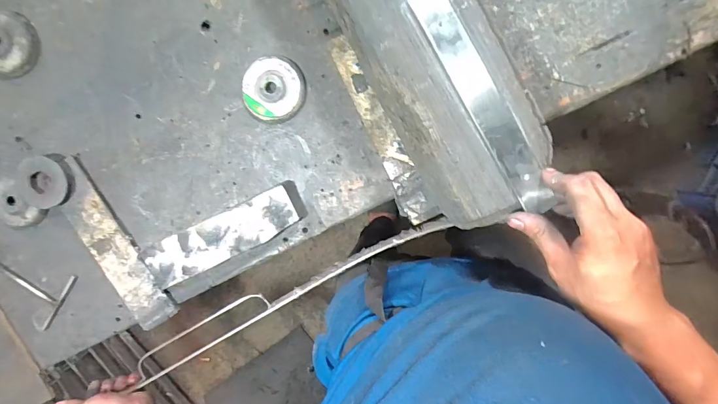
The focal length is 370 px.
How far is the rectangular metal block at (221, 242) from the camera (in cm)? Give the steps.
Opposite edges: (149, 270), (295, 202)
True size: about 22.4 cm
Size in the image = sqrt((295 - 149)^2 + (270 - 202)^2) = 161 px
Depth = focal length * true size / size in the image = 370 * 22.4 / 161 = 51.5 cm
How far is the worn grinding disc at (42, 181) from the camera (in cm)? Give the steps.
Opposite edges: (17, 181), (74, 181)
True size: about 7.8 cm
Size in the image = 74 - 17 = 57 px
Depth = focal length * true size / size in the image = 370 * 7.8 / 57 = 50.6 cm
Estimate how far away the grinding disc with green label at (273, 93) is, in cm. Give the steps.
Opposite edges: (273, 56), (273, 122)
True size: about 8.9 cm
Size in the image = 122 - 56 = 66 px
Depth = focal length * true size / size in the image = 370 * 8.9 / 66 = 49.9 cm
